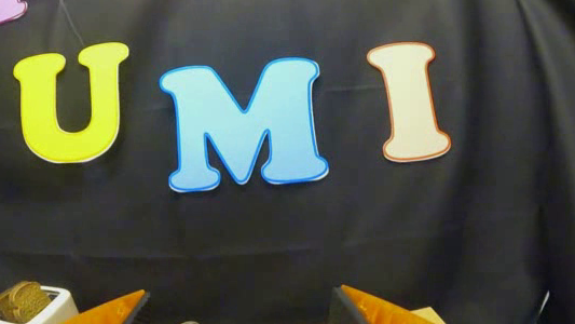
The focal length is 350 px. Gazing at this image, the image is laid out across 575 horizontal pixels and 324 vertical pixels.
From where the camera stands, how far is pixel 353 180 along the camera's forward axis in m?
0.746

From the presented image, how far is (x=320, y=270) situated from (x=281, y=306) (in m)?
0.134

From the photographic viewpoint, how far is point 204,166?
0.715 metres

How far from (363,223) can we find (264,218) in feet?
0.717

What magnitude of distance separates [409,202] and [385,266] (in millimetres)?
176

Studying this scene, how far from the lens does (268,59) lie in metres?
0.727

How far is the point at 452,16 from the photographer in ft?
2.481

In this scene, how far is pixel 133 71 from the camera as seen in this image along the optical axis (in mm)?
697

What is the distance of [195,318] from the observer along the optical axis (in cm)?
72.5

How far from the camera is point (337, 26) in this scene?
0.742 meters

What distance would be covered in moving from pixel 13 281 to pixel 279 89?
91.1 centimetres

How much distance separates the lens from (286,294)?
2.427ft

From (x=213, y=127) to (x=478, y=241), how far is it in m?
0.705

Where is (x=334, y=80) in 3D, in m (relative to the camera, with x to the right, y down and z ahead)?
(0.108, -0.202, 0.741)

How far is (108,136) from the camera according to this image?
0.691 metres

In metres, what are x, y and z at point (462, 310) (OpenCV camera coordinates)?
(0.470, 0.436, 0.739)

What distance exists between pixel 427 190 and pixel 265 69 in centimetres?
48.2

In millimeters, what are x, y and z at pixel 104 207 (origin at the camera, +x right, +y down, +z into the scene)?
(-411, 123, 697)
